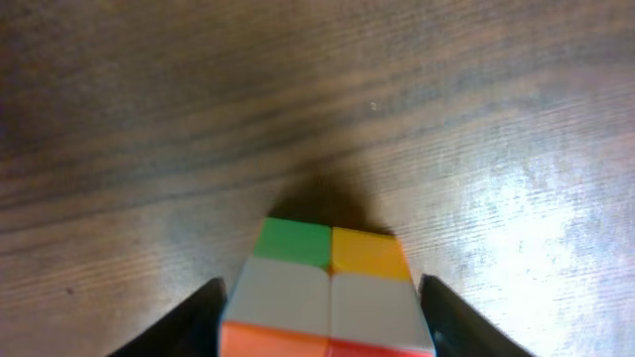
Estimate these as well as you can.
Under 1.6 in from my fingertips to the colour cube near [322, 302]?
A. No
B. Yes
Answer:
B.
